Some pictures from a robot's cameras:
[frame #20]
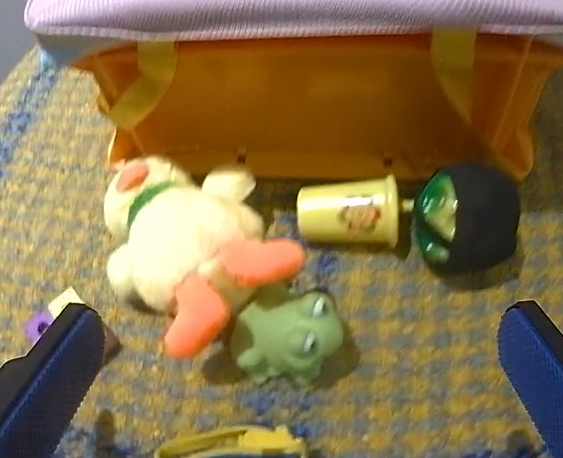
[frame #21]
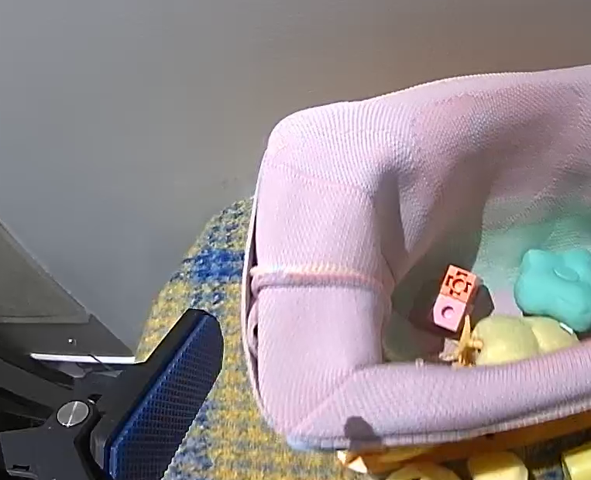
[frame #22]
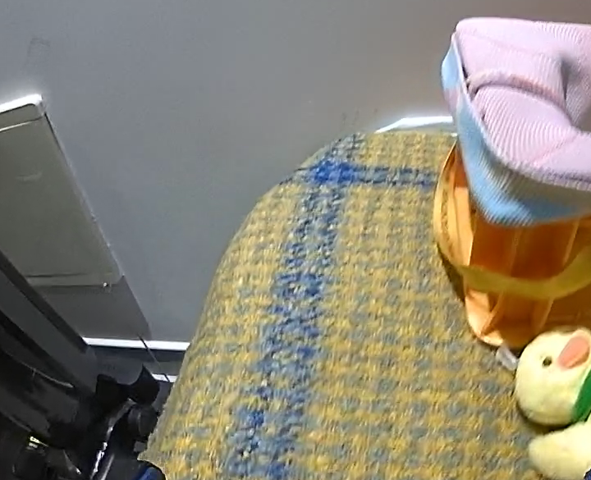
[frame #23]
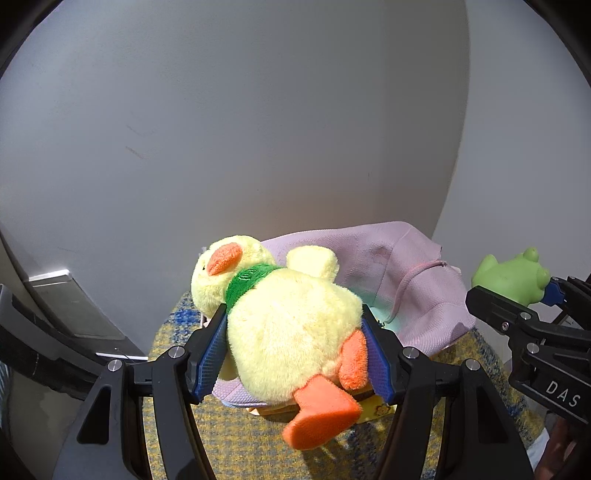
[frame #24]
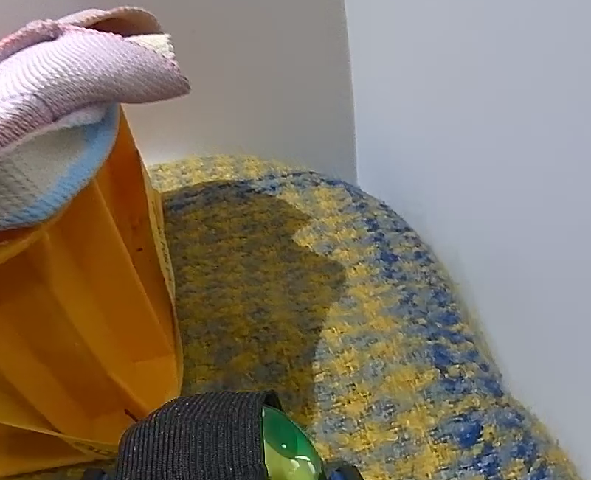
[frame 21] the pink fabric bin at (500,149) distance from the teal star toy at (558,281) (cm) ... 9.8
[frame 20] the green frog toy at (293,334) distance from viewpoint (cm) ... 21.1
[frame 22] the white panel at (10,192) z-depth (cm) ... 65.1
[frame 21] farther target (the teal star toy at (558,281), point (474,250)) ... point (474,250)
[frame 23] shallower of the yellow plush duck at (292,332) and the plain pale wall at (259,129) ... yellow plush duck
